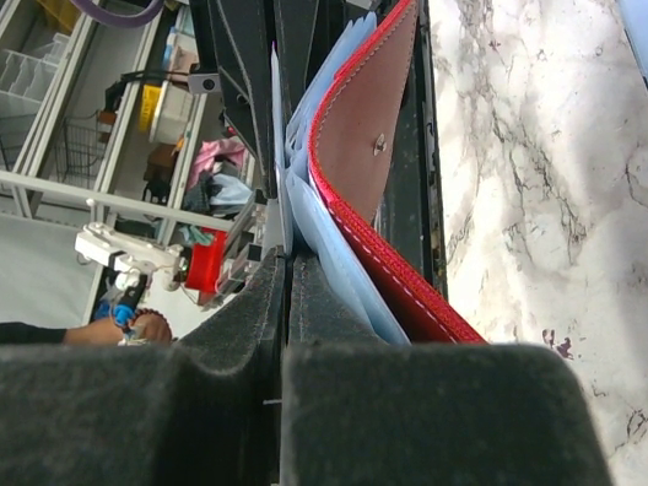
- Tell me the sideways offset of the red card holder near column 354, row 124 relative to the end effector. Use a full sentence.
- Relative to the jaws, the side-to-side position of the red card holder near column 354, row 124 is 1.7 cm to the right.
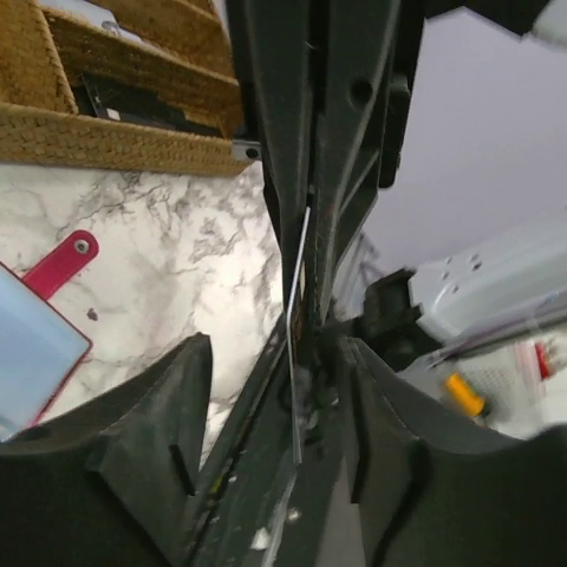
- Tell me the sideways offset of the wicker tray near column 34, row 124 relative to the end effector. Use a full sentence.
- Relative to the jaws, the side-to-side position of the wicker tray near column 34, row 124 is 15.5 cm to the left.
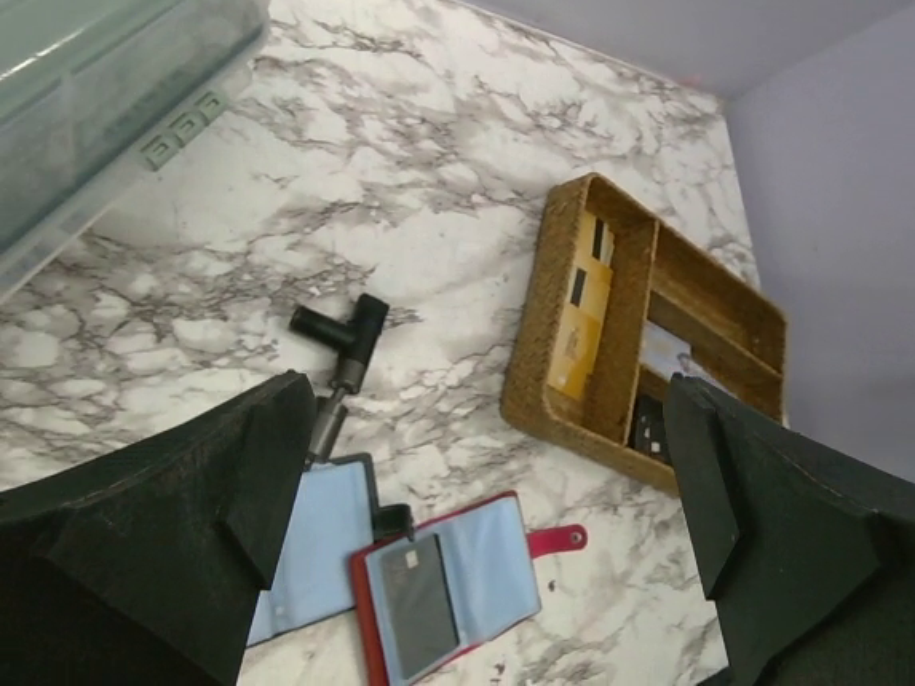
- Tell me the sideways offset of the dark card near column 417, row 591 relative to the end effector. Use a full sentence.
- Relative to the jaws, the side-to-side position of the dark card near column 417, row 591 is 6.5 cm to the left.
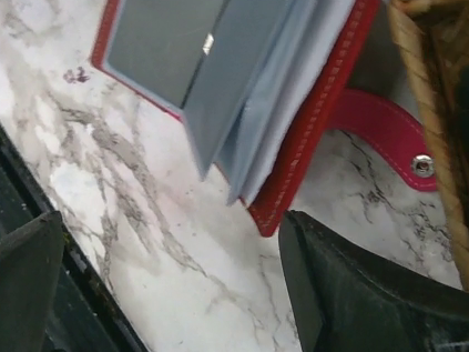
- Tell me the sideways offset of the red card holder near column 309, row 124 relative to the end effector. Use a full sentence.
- Relative to the jaws, the side-to-side position of the red card holder near column 309, row 124 is 4.6 cm to the right.
